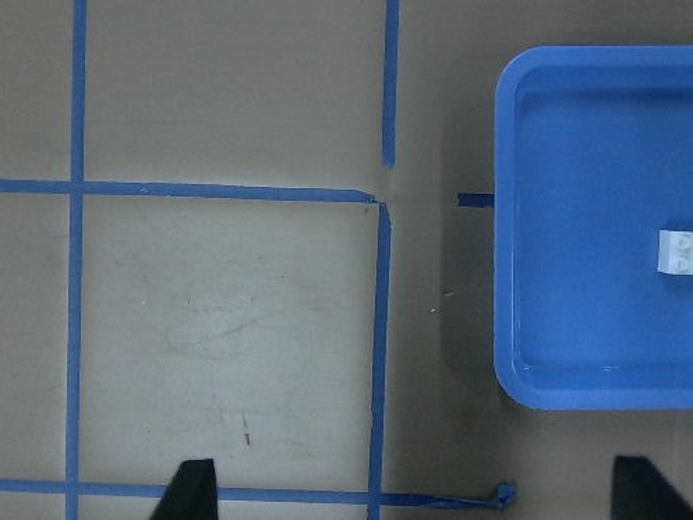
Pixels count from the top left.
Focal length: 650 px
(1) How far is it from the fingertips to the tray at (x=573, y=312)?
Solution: 14.9 inches.
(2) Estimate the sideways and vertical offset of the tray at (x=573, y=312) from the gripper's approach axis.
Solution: Right: 5.8 inches, down: 1.8 inches.
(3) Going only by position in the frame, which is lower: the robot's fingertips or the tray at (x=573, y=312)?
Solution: The robot's fingertips.
